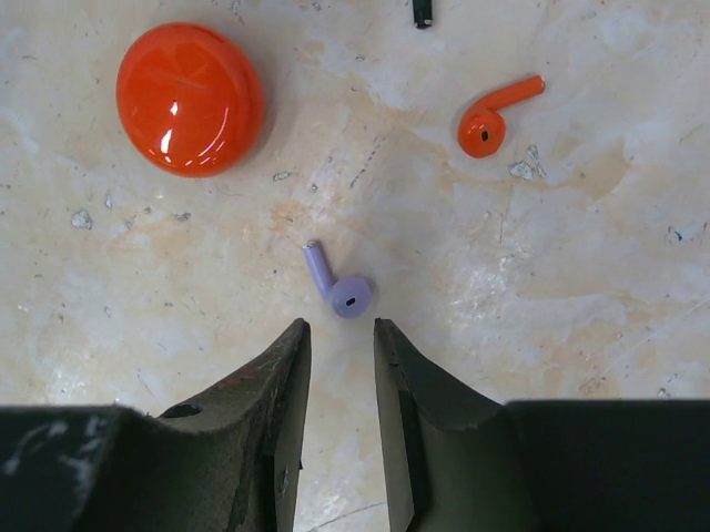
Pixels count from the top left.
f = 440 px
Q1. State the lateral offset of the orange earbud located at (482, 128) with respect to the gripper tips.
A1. 4.4 cm right

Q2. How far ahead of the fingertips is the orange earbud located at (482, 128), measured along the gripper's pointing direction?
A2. About 4.2 cm

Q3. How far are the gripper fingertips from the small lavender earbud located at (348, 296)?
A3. About 1.7 cm

